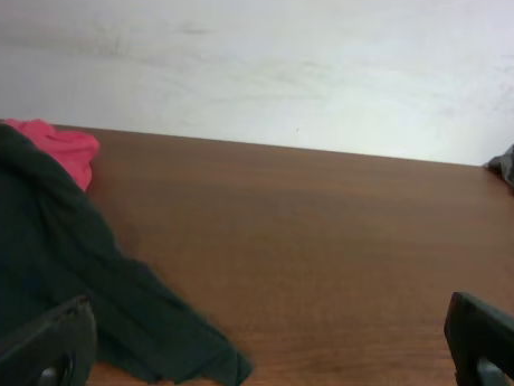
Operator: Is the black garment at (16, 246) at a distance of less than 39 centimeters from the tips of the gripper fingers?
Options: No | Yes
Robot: Yes
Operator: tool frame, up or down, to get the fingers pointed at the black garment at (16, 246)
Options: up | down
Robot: down
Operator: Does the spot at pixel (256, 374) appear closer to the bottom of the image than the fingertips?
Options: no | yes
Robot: yes
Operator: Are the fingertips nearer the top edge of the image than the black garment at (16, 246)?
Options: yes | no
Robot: no
